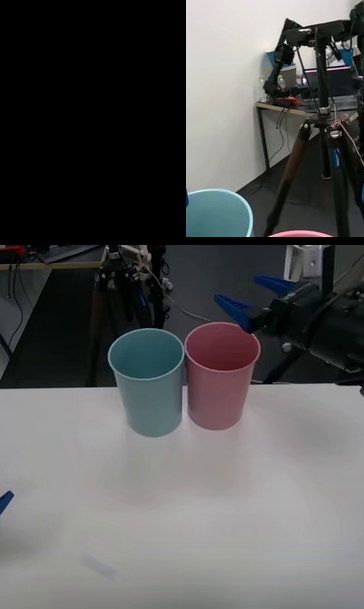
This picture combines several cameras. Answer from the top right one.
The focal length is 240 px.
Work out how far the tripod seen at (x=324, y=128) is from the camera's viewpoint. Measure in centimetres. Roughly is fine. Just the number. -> 73
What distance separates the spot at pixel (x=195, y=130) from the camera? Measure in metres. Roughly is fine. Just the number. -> 1.55
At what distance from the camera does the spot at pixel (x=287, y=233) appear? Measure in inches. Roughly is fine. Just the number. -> 11
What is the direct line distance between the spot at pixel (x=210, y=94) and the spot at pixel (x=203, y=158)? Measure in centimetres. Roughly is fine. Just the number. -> 45
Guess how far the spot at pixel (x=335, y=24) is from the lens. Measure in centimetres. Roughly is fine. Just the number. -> 62
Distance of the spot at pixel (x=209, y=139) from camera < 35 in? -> no
